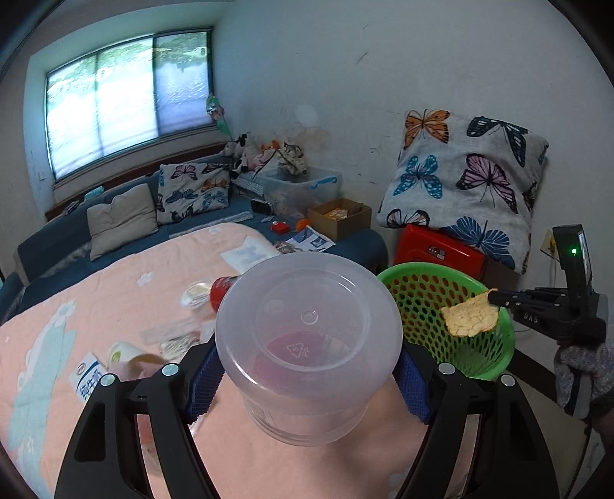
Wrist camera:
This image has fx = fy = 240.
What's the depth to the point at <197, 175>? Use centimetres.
~162.5 centimetres

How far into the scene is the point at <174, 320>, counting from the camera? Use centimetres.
~32.7 centimetres

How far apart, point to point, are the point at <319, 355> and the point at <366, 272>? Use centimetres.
~4.5 centimetres

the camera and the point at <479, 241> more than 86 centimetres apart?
no

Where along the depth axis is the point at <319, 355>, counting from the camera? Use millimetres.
~78 millimetres

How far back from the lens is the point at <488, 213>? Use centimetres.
~52.1 centimetres

